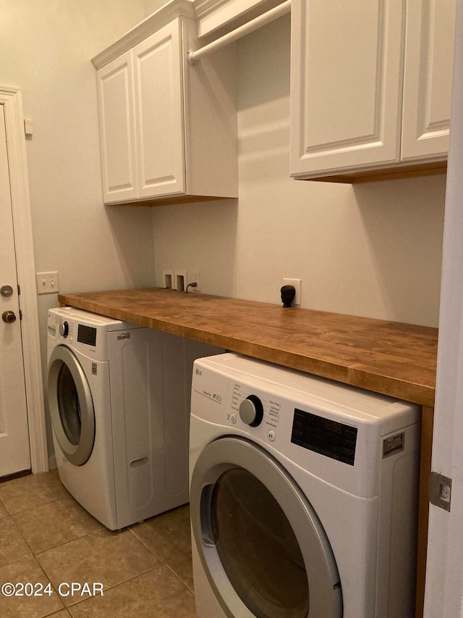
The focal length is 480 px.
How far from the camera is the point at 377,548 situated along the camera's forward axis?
0.97 m

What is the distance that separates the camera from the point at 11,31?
2.45 m

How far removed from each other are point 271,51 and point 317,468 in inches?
73.3

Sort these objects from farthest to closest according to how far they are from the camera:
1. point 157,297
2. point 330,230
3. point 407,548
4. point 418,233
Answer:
1. point 157,297
2. point 330,230
3. point 418,233
4. point 407,548

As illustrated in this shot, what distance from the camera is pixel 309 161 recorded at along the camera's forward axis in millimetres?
1591

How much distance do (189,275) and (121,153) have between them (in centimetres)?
77

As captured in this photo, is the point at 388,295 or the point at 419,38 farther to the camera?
the point at 388,295

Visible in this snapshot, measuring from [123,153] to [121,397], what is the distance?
4.44 ft

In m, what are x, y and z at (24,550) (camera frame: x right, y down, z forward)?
(-0.87, 1.01, 2.00)

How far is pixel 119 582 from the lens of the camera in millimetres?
1823

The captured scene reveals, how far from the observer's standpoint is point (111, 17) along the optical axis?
275cm

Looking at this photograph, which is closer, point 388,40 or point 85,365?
point 388,40

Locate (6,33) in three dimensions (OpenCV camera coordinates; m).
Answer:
(-1.15, -1.41, 2.44)

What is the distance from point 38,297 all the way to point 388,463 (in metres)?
2.22

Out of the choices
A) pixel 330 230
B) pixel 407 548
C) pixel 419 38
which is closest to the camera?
pixel 407 548

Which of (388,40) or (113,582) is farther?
(113,582)

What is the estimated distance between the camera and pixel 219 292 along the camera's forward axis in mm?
2586

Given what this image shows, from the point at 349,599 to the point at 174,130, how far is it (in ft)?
6.43

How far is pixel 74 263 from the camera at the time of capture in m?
2.77

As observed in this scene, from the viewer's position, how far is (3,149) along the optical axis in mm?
2447

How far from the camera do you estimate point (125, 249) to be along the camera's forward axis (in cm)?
298

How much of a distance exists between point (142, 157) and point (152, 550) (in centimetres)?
185

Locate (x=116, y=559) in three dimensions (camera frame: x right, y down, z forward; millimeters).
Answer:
(-472, 1024, 1947)
